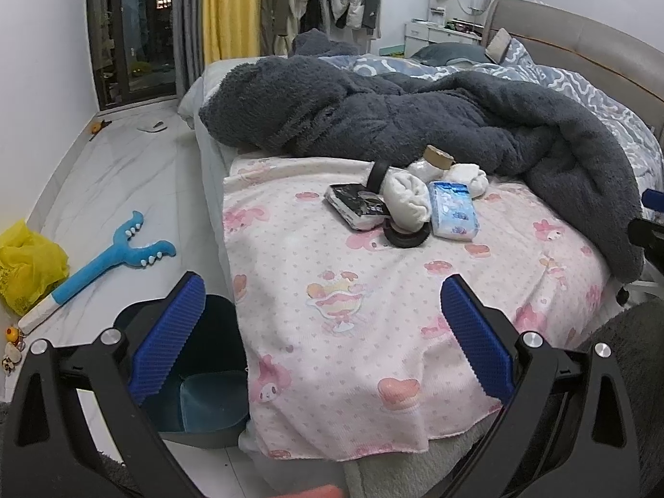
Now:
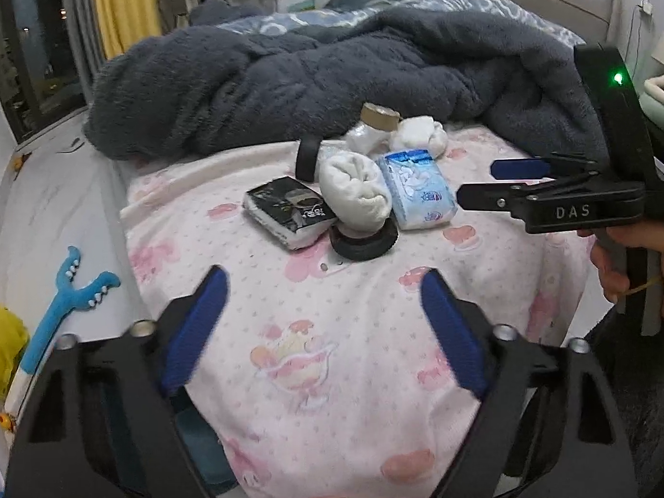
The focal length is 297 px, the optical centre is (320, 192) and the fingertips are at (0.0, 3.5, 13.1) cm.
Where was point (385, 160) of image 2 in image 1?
[433, 185]
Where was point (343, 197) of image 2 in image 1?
[398, 199]
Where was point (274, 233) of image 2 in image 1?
[344, 215]
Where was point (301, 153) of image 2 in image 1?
[374, 172]
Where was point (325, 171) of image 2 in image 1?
[389, 180]
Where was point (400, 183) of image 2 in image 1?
[440, 202]
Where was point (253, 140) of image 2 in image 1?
[339, 154]
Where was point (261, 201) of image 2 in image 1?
[339, 194]
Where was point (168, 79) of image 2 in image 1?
[286, 92]
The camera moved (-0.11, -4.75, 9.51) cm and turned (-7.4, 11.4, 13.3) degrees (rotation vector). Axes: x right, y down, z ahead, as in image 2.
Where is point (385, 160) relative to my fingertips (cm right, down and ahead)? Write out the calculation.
In image 1: (433, 185)
Lens distortion: small
With the camera's turn undone = (433, 185) rotated by (7.4, -11.4, -13.3) degrees = (362, 130)
Parallax in y = 130 - 160 = -30 px
Pixels from centre = 130 - 192 = -62 px
Depth = (focal length * move down - pixels from centre * move ahead) / parallax = (297 * (-4.75) - (-62) * 9.51) / (-30) = (-1410.75 - (-589.62)) / (-30) = -821.13 / (-30) = 27.4 cm
Right of the camera = (x - centre x) * depth / focal length = (385 - 320) * 27.4 / 297 = 6.0 cm
Down from the camera = (y - centre y) * depth / focal length = (160 - 192) * 27.4 / 297 = -3.0 cm
From the fingertips = (right, down, depth) - fingertips = (6.0, -3.0, 27.4) - (0.0, 3.5, 13.1) = (6.0, -6.5, 14.3) cm
Would the fingertips close on that exact spot? no
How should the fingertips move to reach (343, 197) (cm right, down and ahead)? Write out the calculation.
In image 1: (398, 199)
Lens distortion: small
With the camera's turn undone = (398, 199) rotated by (7.4, -11.4, -13.3) degrees = (333, 150)
Parallax in y = 150 - 197 = -47 px
Pixels from centre = 150 - 192 = -42 px
Depth = (focal length * move down - pixels from centre * move ahead) / parallax = (297 * (-4.75) - (-42) * 9.51) / (-47) = (-1410.75 - (-399.42)) / (-47) = -1011.33 / (-47) = 21.5 cm
Right of the camera = (x - centre x) * depth / focal length = (343 - 320) * 21.5 / 297 = 1.7 cm
Down from the camera = (y - centre y) * depth / focal length = (197 - 192) * 21.5 / 297 = 0.4 cm
From the fingertips = (right, down, depth) - fingertips = (1.7, 0.4, 21.5) - (0.0, 3.5, 13.1) = (1.7, -3.1, 8.4) cm
Would the fingertips close on that exact spot? no
